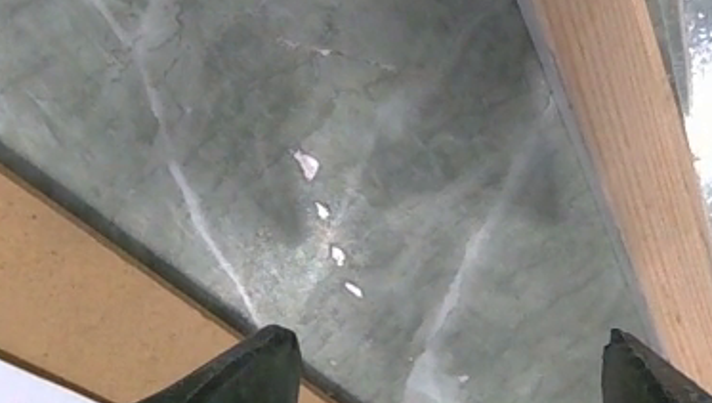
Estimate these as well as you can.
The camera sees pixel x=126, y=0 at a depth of fourteen centimetres.
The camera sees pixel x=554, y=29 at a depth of fifteen centimetres.
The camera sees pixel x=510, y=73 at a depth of fifteen centimetres.
